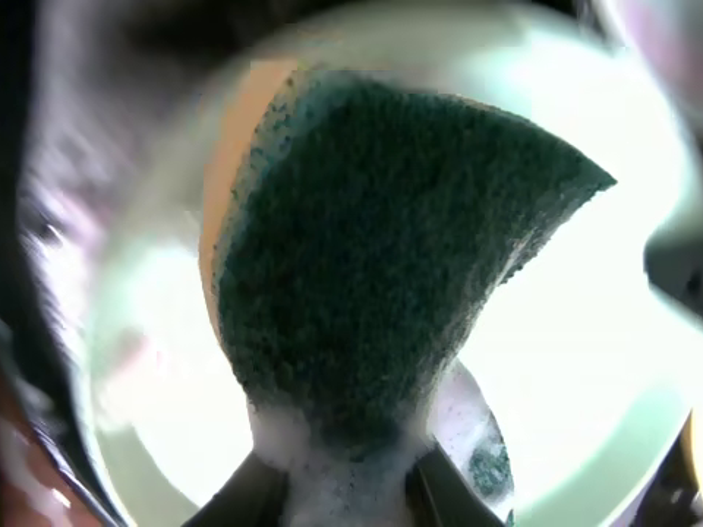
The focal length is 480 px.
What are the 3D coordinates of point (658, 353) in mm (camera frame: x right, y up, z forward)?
(112, -33, 173)

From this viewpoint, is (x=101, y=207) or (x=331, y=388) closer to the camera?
(x=331, y=388)

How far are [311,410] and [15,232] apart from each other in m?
0.093

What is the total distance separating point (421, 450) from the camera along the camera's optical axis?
7.3cm

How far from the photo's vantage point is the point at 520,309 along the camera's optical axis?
0.515 ft

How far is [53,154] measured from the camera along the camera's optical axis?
0.113 meters

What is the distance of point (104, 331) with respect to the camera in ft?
0.415

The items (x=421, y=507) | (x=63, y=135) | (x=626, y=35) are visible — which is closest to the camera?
(x=421, y=507)

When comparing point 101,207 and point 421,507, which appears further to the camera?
point 101,207

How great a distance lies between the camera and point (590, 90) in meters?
0.139

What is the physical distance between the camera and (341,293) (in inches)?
2.84

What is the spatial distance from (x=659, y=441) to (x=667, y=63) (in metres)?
0.131

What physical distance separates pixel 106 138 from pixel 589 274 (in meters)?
0.149

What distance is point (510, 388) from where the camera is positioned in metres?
0.165

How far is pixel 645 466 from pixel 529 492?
0.142 feet

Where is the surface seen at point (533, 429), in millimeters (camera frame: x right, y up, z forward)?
(66, -60, 171)

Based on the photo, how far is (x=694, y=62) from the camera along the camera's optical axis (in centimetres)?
14.2

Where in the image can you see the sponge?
[374,251]
